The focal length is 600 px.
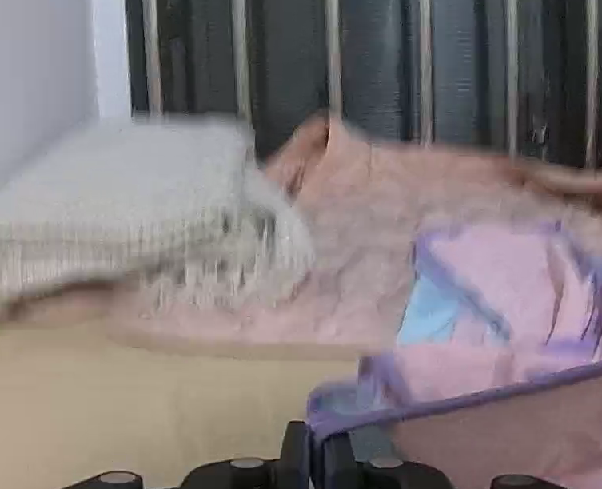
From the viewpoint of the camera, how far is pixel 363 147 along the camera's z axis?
2.728 ft

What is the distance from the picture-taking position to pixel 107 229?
461 millimetres

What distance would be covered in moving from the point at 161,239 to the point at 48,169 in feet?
0.575

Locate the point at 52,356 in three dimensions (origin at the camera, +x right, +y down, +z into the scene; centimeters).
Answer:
(-17.9, 7.8, 39.8)

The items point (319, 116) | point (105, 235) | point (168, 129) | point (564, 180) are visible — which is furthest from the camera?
point (319, 116)

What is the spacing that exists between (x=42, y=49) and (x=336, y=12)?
0.411 metres

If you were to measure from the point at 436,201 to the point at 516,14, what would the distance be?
32.4cm

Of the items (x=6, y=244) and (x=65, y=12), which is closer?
(x=6, y=244)

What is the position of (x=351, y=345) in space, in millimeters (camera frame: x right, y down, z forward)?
(33, 65, 384)

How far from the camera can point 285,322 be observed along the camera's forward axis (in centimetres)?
41.5

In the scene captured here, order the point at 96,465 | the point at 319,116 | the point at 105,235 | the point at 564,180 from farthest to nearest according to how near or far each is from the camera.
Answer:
1. the point at 319,116
2. the point at 564,180
3. the point at 105,235
4. the point at 96,465

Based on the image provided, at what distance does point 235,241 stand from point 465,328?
190 mm

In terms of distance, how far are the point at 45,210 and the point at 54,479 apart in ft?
0.910

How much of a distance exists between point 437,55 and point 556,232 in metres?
0.379

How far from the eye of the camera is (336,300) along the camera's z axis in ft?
1.462

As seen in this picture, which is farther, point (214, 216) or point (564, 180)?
point (564, 180)

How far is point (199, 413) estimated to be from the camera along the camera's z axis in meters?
0.323

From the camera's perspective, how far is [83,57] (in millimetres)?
881

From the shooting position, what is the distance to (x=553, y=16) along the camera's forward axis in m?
0.856

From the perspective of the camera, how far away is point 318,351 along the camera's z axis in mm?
387

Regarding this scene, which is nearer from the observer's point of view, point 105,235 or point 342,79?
point 105,235

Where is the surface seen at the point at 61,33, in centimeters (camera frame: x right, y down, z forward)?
(-35.2, -31.4, 79.4)

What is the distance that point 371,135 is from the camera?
0.887 meters
